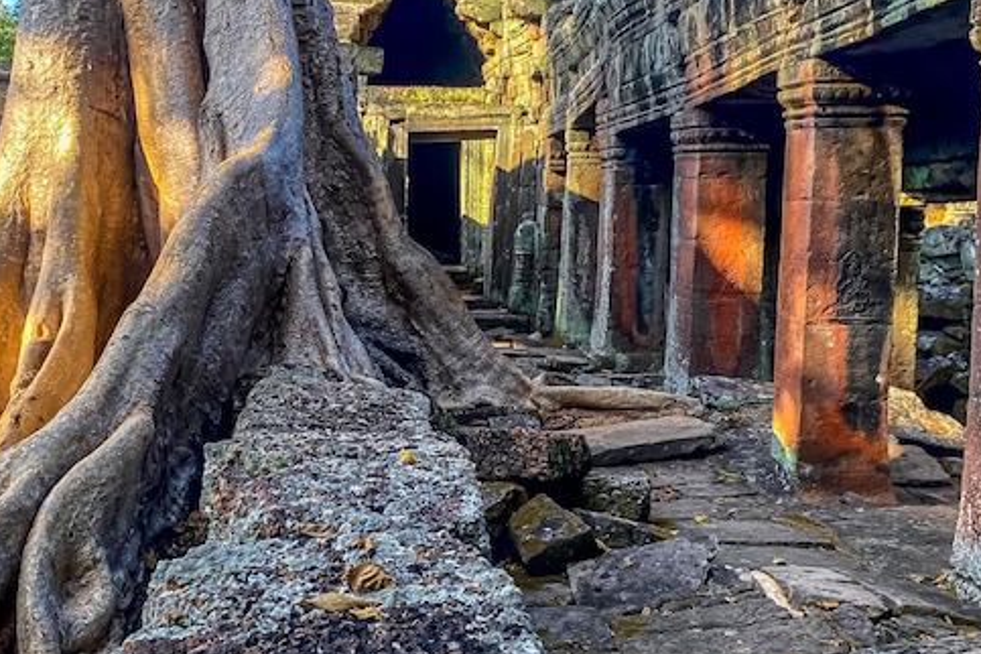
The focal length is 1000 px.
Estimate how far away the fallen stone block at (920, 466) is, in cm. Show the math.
Edges: (890, 476), (950, 476)
True size ≈ 33.9 cm
Size in pixels = 950 - 890 = 60 px
Depth = focal length * true size / size in pixels = 1000 * 33.9 / 60 = 565.0 cm
